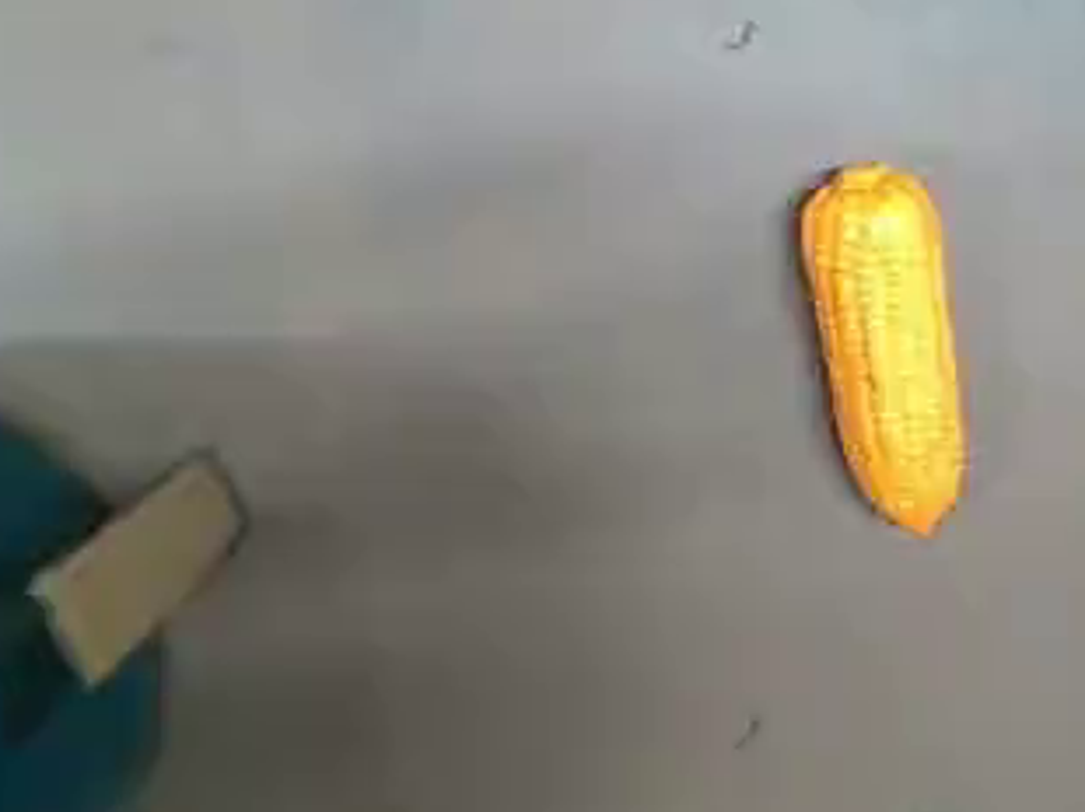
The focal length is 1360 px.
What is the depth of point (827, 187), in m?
0.46
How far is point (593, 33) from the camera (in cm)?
46.9
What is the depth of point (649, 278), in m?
0.49
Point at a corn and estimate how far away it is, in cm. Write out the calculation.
Location: (873, 239)
Edges: (862, 165), (907, 527)
Span in the image = sqrt((907 - 862)**2 + (527 - 165)**2) = 365 px
True span ~ 12.9 cm
Depth = focal length * true span / span in the image = 1360 * 12.9 / 365 = 48.1 cm
